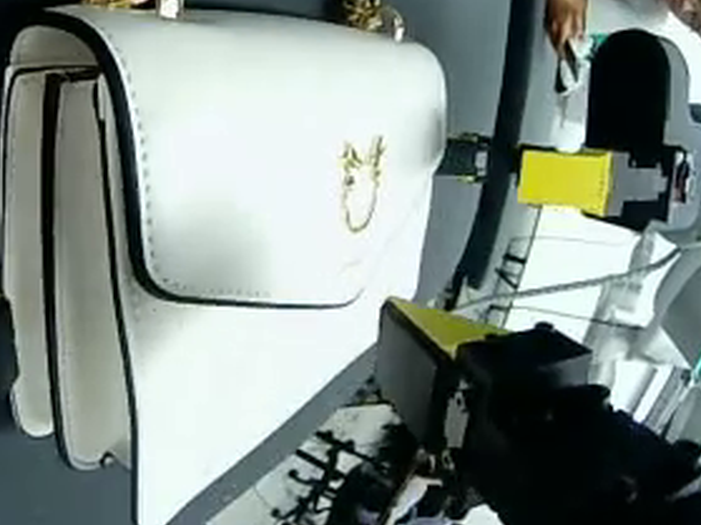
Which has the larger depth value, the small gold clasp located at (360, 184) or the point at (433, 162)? point at (433, 162)
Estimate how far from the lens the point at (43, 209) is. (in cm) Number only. 10.2
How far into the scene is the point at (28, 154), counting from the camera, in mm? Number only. 97
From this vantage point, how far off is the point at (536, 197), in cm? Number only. 23.0
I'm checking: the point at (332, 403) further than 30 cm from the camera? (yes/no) Yes.
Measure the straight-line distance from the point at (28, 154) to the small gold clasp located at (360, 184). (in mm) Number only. 112
